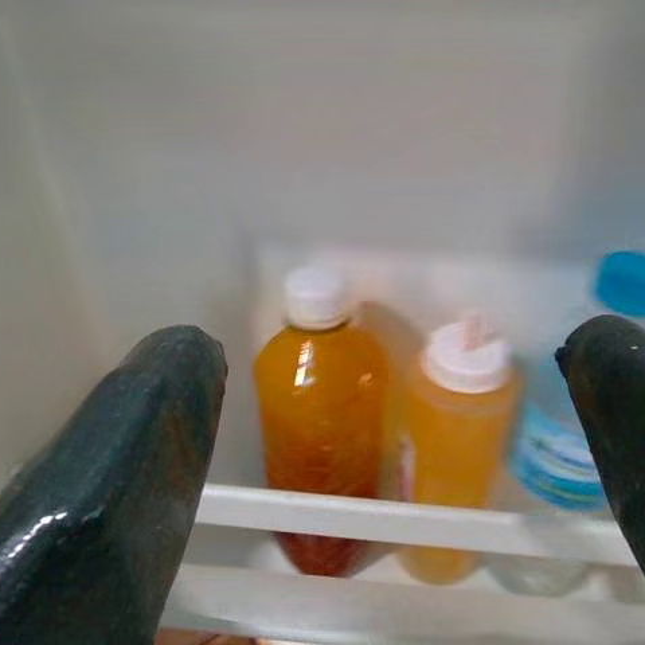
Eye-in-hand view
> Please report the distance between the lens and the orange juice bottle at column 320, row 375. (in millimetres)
265 mm
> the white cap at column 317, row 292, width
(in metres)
0.030 m
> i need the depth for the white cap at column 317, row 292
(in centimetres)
25.5 cm
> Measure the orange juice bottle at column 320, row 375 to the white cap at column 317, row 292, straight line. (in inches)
1.6 in
